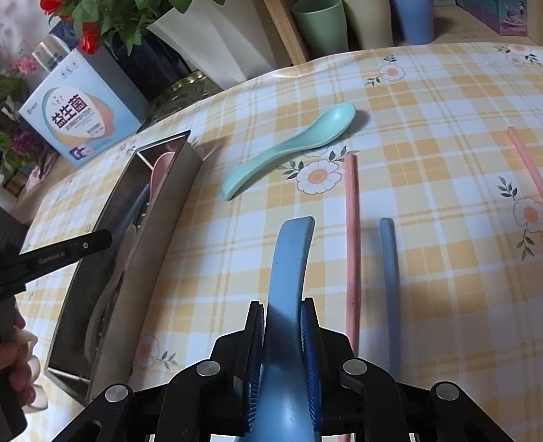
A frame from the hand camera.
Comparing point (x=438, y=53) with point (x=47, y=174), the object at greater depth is point (x=47, y=174).
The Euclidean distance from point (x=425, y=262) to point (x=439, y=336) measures 1.9 in.
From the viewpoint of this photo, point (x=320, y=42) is 13.8 in away.
